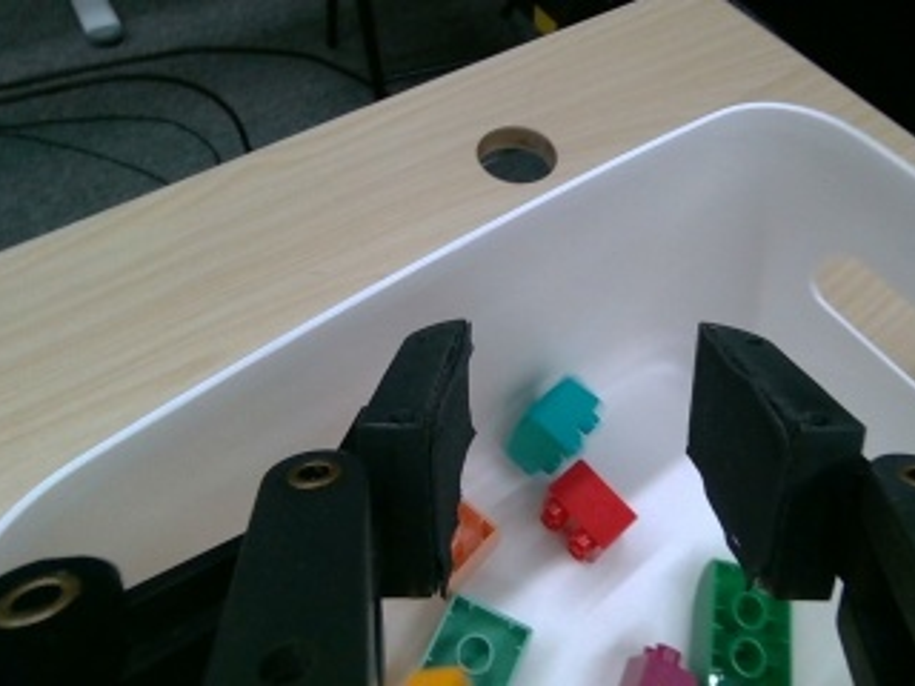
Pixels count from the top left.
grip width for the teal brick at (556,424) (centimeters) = 2.6
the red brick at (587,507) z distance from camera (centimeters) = 23.8
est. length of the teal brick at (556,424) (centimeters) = 4.3
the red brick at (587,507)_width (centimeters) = 3.2
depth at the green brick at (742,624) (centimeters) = 22.7
